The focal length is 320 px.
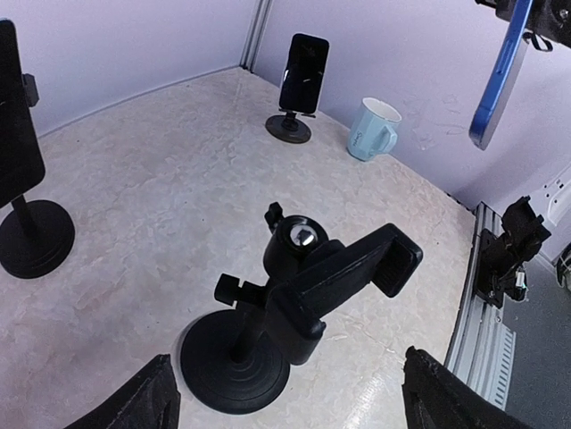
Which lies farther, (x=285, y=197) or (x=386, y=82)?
(x=386, y=82)

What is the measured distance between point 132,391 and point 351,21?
777mm

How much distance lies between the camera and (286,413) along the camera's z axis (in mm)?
274

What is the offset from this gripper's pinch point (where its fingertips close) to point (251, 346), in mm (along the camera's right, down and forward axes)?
(-31, 60, 156)

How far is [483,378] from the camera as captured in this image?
1.146ft

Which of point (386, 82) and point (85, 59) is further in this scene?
point (386, 82)

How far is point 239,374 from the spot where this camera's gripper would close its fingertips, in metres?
0.214

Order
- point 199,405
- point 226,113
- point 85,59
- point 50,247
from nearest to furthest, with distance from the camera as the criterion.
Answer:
1. point 199,405
2. point 50,247
3. point 85,59
4. point 226,113

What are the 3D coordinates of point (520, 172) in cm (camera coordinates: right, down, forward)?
(53.8, -9.9, 58.3)

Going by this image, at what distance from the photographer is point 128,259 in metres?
0.337

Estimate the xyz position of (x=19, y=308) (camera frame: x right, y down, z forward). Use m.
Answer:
(-0.294, 0.103, 0.248)

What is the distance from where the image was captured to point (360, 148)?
59.8cm

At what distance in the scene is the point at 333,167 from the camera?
57.6 cm

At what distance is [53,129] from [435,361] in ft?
2.086

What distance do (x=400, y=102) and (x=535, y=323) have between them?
0.568 metres

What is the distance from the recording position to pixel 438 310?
0.417m

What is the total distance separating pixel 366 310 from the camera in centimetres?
38.6

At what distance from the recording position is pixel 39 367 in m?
0.220

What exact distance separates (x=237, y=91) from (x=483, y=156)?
0.587 meters

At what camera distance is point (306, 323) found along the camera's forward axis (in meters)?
0.104

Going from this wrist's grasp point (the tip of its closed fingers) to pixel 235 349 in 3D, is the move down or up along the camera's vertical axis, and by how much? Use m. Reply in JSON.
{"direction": "down", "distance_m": 0.071}

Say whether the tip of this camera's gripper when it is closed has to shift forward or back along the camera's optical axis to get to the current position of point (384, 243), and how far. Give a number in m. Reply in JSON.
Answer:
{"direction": "forward", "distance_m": 0.042}

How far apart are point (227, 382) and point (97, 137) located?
1.417ft

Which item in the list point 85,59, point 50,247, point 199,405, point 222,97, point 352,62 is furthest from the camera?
point 352,62

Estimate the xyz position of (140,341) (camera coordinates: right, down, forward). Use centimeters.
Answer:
(-14.9, 12.9, 28.0)

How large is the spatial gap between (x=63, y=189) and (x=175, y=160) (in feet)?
0.591

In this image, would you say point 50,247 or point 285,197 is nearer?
point 50,247
